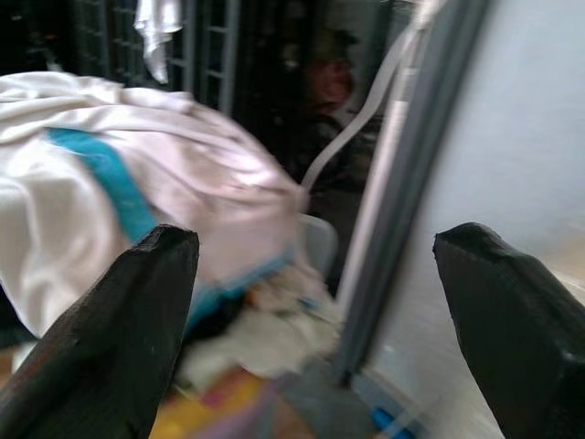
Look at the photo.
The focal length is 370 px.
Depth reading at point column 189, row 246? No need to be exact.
4 inches.
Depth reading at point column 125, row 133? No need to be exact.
12 inches.
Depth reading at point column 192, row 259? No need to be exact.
4 inches.
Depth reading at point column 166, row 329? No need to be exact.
3 inches.
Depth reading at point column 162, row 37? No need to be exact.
49 inches.
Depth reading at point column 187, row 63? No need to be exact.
48 inches.
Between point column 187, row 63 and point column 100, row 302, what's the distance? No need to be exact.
51 inches.
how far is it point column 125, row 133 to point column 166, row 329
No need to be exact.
11 inches.
